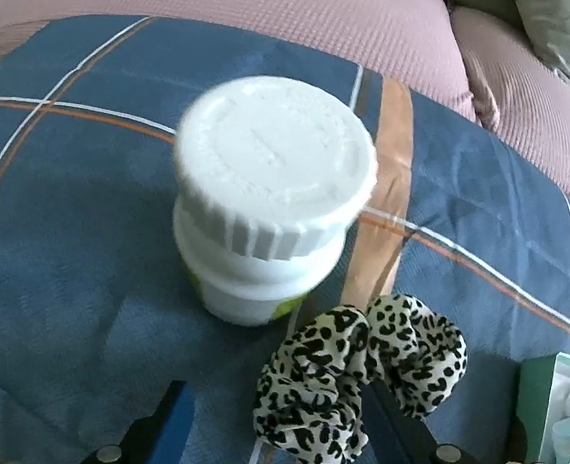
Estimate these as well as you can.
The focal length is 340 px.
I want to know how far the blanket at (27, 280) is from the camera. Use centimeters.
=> Looks like 13 centimeters.
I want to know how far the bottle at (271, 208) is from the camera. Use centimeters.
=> Looks like 7 centimeters.
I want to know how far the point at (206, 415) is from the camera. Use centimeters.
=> Looks like 13 centimeters.
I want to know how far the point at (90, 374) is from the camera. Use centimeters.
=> Looks like 12 centimeters.
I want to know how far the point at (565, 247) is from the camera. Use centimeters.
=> Looks like 22 centimeters.
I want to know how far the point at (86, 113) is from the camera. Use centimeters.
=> Looks like 18 centimeters.
